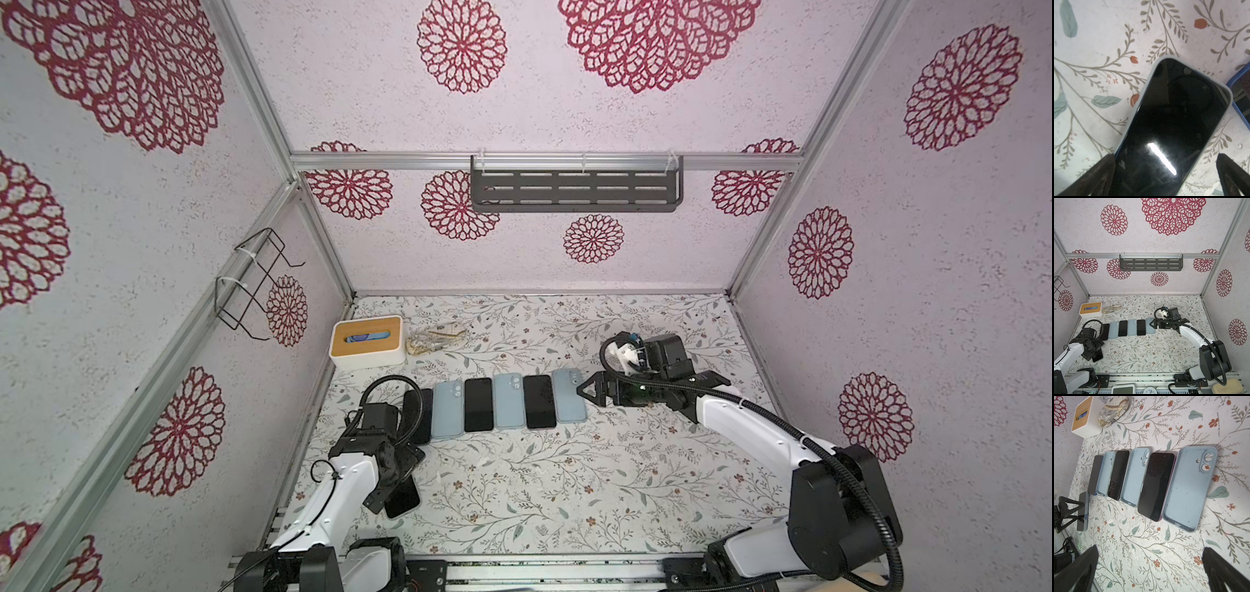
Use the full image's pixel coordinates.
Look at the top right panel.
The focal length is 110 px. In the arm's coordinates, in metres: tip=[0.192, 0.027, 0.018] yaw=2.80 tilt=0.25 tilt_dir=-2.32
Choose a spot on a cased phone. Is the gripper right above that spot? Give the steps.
Cased phone: at (1179, 110)
Where the gripper would land: (1164, 156)
Gap right in the picture ≈ 0.013 m
Gap up in the picture ≈ 0.041 m
Picture right, in the arm's axes = (cos(yaw), sin(yaw)) = (cos(2.80), sin(2.80)) = (-0.942, 0.335)
Picture up, in the arm's axes = (-sin(yaw), cos(yaw)) = (-0.335, -0.942)
Move = gap right · picture right + gap up · picture up = 0.013 · (-0.942, 0.335) + 0.041 · (-0.335, -0.942) = (-0.026, -0.034) m
Target = tip + move = (0.192, 0.027) + (-0.026, -0.034) = (0.166, -0.007) m
Distance to move = √((-0.026)² + (-0.034)²) = 0.043 m
Lined up (within 0.02 m)? 0.043 ≥ 0.02, so no
